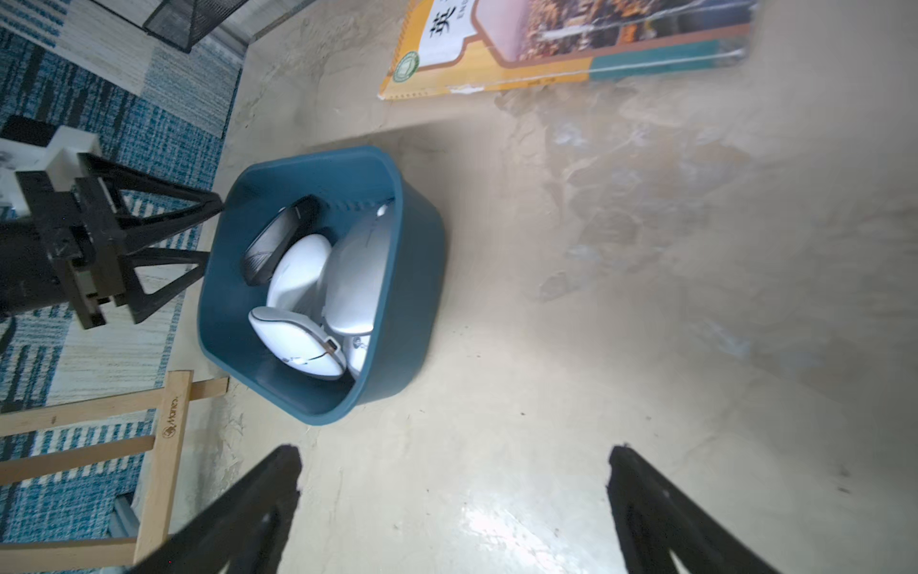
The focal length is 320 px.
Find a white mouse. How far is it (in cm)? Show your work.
Position in the image: (291, 336)
Edge pixels: (257, 307), (340, 376)
Size in the image = √((340 − 257)² + (376 − 307)²) = 108 px
Physical size ≈ 8.1 cm
Depth = focal length × physical size ÷ size in the image = 320 × 8.1 ÷ 108 = 24.0 cm
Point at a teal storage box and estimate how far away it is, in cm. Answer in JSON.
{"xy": [352, 178], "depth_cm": 25.7}
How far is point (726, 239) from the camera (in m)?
0.152
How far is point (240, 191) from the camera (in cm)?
31.3
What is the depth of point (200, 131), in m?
0.548
